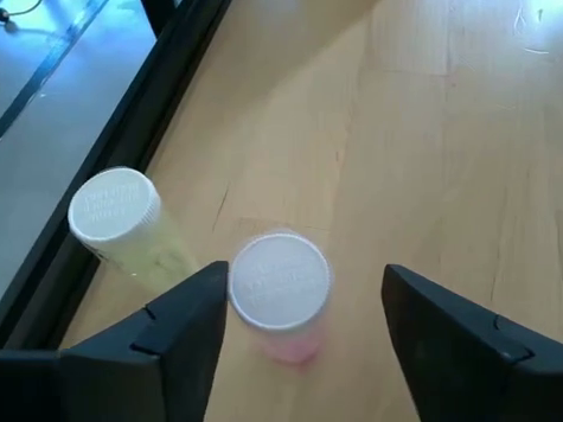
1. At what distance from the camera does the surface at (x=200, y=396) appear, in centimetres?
7.6cm.
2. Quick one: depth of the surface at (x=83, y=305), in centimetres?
16.4cm.
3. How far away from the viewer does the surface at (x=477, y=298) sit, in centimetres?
15.1cm.
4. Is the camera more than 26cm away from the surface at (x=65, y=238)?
No.
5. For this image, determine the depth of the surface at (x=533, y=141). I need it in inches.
7.4in.
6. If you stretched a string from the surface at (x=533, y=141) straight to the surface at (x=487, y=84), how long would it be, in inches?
1.7in.
